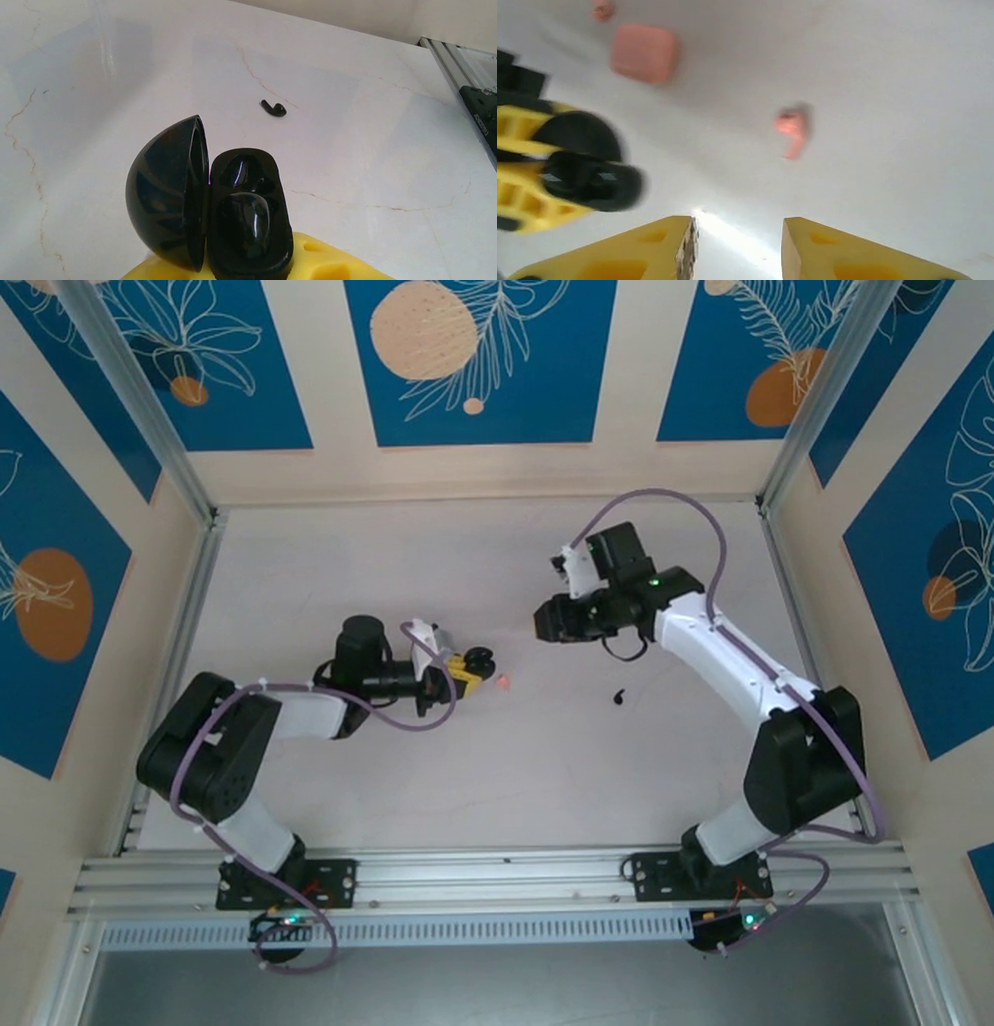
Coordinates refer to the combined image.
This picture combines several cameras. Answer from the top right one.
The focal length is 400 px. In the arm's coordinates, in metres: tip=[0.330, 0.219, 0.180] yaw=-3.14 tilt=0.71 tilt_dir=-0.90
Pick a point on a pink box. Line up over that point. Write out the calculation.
Pink box: at (645, 53)
Spot straight below the gripper: (865, 165)
Gap right in the image ≈ -0.160 m
Gap up in the image ≈ 0.077 m
Image right, in the arm's axes = (cos(yaw), sin(yaw)) = (cos(-3.14), sin(-3.14)) = (-1.000, -0.002)
Image up, in the arm's axes = (-sin(yaw), cos(yaw)) = (0.002, -1.000)
Move = gap right × image right + gap up × image up = -0.160 × (-1.000, -0.002) + 0.077 × (0.002, -1.000) = (0.160, -0.077) m
New position = tip + move = (0.330, 0.219) + (0.160, -0.077) = (0.490, 0.142) m
Distance to move = √(0.160² + (-0.077)²) = 0.178 m
Lined up to begin with (within 0.02 m)? 0.178 ≥ 0.02, so no
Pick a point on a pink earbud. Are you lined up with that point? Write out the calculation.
Pink earbud: at (792, 129)
Spot straight below the gripper: (865, 165)
Gap right in the image ≈ -0.042 m
Gap up in the image ≈ 0.021 m
Image right, in the arm's axes = (cos(yaw), sin(yaw)) = (cos(-3.14), sin(-3.14)) = (-1.000, -0.002)
Image up, in the arm's axes = (-sin(yaw), cos(yaw)) = (0.002, -1.000)
Move = gap right × image right + gap up × image up = -0.042 × (-1.000, -0.002) + 0.021 × (0.002, -1.000) = (0.042, -0.021) m
New position = tip + move = (0.330, 0.219) + (0.042, -0.021) = (0.372, 0.198) m
Distance to move = √(0.042² + (-0.021)²) = 0.047 m
Lined up (within 0.02 m)? 0.047 ≥ 0.02, so no
